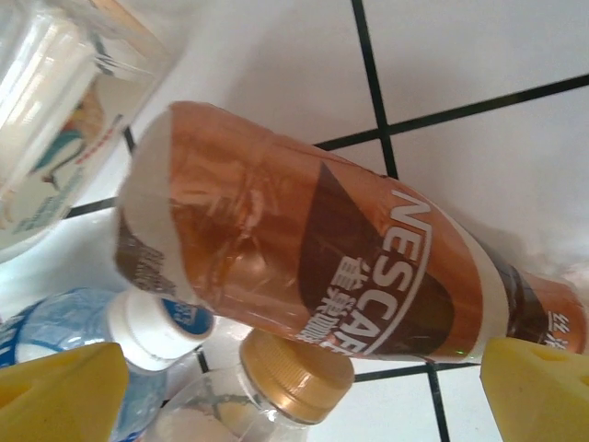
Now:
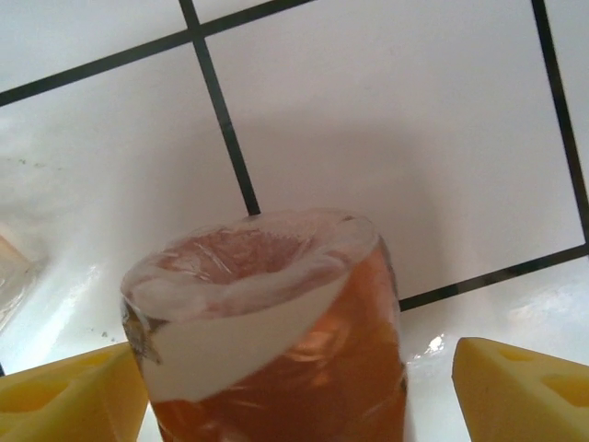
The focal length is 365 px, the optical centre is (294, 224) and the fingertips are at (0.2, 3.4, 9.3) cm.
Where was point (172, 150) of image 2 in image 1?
out of view
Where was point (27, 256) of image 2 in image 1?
[165, 46]
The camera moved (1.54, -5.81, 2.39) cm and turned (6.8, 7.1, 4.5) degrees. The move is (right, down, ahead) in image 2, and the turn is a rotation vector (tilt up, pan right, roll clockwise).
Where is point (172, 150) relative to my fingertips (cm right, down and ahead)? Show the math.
Match in image 1: out of view, so can't triangulate
Estimated depth ~ 11.3 cm
Right of the camera = (x - centre x) * depth / focal length = (172 - 294) * 11.3 / 365 = -3.8 cm
Down from the camera = (y - centre y) * depth / focal length = (150 - 224) * 11.3 / 365 = -2.3 cm
Offset = (right, down, depth) - fingertips = (-3.8, -2.3, 11.3) - (0.2, 3.4, 9.3) = (-4.0, -5.7, 2.0) cm
Between the fingers? no
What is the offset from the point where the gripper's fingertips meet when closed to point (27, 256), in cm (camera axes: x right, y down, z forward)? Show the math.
Match in image 1: (165, 46)
Lens distortion: small
Corrected for the turn = (165, 46) rotated by (-6.8, -7.1, -4.5) degrees = (107, 101)
Disparity in y = 101 - 256 = -155 px
Pixels from centre = 101 - 224 = -123 px
Depth = (focal length * move down - pixels from centre * move ahead) / disparity = (365 * (-5.81) - (-123) * 2.39) / (-155) = (-2120.65 - (-293.97)) / (-155) = -1826.68 / (-155) = 11.8 cm
Right of the camera ~ -8.8 cm
Down from the camera ~ 1.0 cm
Offset = (right, down, depth) - fingertips = (-8.8, 1.0, 11.8) - (0.2, 3.4, 9.3) = (-9.0, -2.4, 2.5) cm
Between the fingers? no
